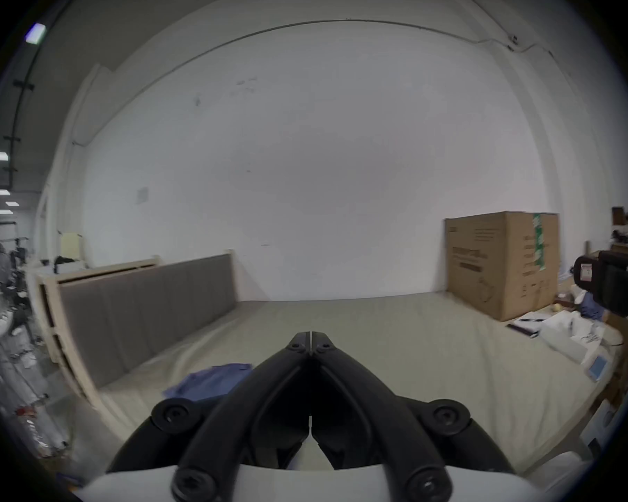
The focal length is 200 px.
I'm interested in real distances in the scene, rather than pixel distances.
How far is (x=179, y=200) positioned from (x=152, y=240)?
513 mm

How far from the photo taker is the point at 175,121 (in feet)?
4.409

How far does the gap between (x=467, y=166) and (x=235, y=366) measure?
72.30 inches

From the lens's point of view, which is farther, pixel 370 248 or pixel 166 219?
pixel 166 219

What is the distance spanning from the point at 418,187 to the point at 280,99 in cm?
122.7

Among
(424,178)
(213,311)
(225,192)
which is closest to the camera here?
(213,311)

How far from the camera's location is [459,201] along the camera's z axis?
1142 mm

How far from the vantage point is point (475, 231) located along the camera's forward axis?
2.685 ft

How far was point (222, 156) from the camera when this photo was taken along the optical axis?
1322 mm

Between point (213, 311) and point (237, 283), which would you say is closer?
point (213, 311)

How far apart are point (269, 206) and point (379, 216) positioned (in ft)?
2.440

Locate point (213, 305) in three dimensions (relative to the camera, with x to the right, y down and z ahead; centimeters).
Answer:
(-58.4, 32.1, 103.1)

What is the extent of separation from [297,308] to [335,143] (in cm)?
111.5

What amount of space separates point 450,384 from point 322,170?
129.5cm

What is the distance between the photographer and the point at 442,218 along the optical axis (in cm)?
117.2

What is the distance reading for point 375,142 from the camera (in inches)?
46.63

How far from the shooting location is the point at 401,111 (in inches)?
44.56

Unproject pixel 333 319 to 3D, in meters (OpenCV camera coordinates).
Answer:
(0.098, 0.346, 0.957)

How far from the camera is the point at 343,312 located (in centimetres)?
103.7

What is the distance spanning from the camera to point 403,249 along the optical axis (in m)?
1.226

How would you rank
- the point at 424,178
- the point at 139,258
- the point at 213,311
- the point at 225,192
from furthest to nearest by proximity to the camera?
the point at 139,258 > the point at 225,192 > the point at 424,178 > the point at 213,311

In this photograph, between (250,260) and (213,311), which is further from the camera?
(250,260)

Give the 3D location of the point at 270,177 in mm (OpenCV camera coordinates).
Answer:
(-301, -511, 1293)
